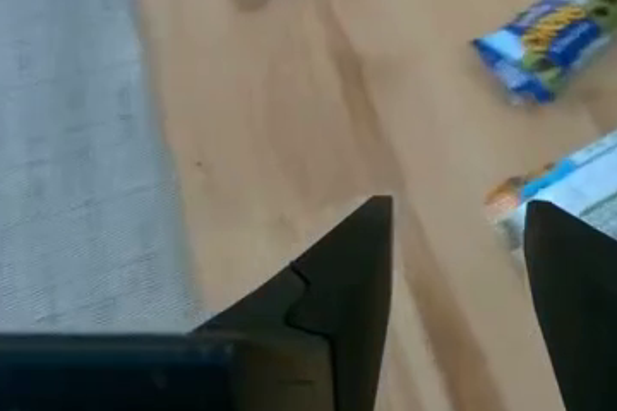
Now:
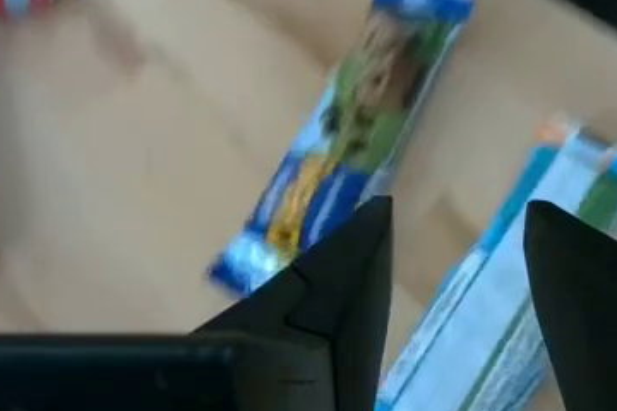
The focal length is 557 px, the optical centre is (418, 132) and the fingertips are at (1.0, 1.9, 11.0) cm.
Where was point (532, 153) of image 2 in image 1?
out of view
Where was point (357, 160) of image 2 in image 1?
[599, 20]
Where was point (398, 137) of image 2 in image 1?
out of view
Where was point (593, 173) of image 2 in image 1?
out of view
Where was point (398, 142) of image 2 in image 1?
out of view
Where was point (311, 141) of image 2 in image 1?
out of view
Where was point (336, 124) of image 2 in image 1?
out of view
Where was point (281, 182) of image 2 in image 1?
[541, 11]
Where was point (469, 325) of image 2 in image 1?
out of view
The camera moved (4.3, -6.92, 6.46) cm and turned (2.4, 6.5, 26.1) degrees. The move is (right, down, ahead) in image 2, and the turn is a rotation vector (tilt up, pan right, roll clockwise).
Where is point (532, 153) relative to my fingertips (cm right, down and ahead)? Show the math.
Same point in image 1: out of view, so can't triangulate
Depth ≈ 19.7 cm
Right of the camera = (x - centre x) · depth / focal length = (532 - 418) · 19.7 / 557 = 4.0 cm
Down from the camera = (y - centre y) · depth / focal length = (153 - 132) · 19.7 / 557 = 0.7 cm
Offset = (right, down, depth) - fingertips = (4.0, 0.7, 19.7) - (1.0, 1.9, 11.0) = (3.0, -1.2, 8.7) cm
If I closed now, would that point be between the fingertips? no
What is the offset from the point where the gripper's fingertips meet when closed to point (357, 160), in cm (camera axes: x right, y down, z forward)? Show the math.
Same point in image 1: (599, 20)
Lens distortion: small
With the camera's turn undone = (599, 20) rotated by (-2.4, -6.5, -26.1) degrees = (472, -6)
Shift in y = -6 - 160 = -166 px
Pixels from centre = -6 - 132 = -138 px
Depth = (focal length · move down - pixels from centre · move ahead) / shift = (557 · (-6.92) - (-138) · 6.46) / (-166) = (-3854.44 - (-891.48)) / (-166) = -2962.96 / (-166) = 17.8 cm
Right of the camera = (x - centre x) · depth / focal length = (357 - 418) · 17.8 / 557 = -1.9 cm
Down from the camera = (y - centre y) · depth / focal length = (160 - 132) · 17.8 / 557 = 0.9 cm
Offset = (right, down, depth) - fingertips = (-1.9, 0.9, 17.8) - (1.0, 1.9, 11.0) = (-2.9, -1.0, 6.8) cm
If I closed now, would that point be between the fingertips? no
